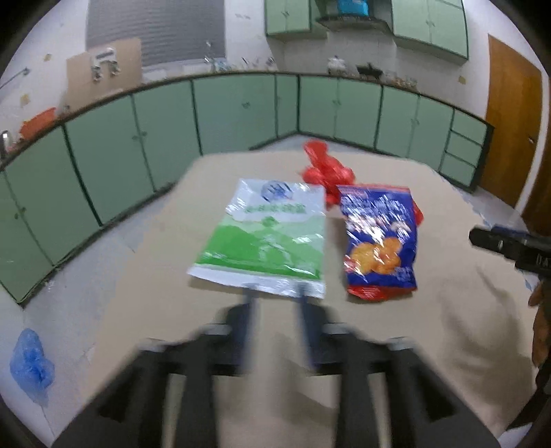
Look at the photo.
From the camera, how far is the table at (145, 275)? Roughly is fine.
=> 7 in
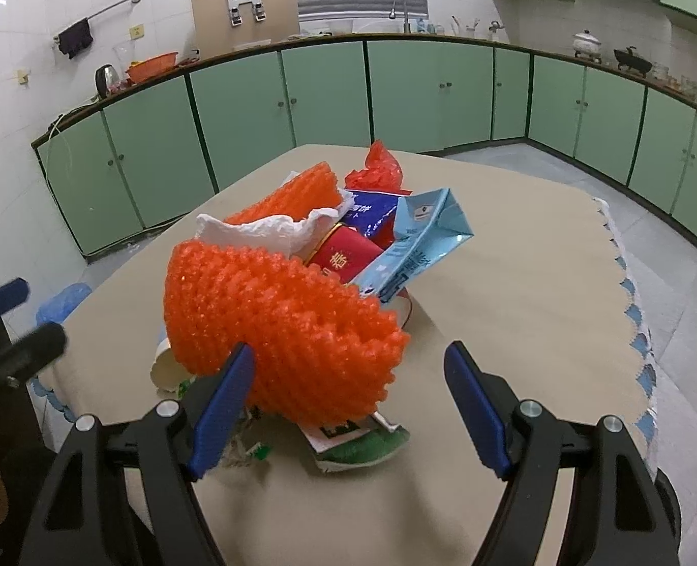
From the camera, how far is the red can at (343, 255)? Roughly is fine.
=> 9 in
